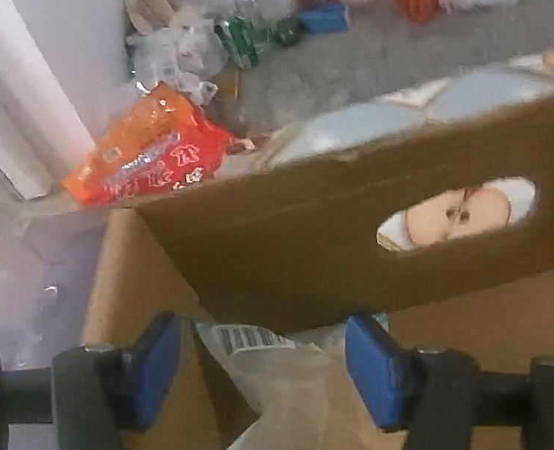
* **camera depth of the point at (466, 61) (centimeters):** 133.4
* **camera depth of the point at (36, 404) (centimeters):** 8.8
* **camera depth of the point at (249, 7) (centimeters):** 166.0
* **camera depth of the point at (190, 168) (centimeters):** 132.5
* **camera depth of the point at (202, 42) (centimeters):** 156.4
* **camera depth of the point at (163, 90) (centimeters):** 148.3
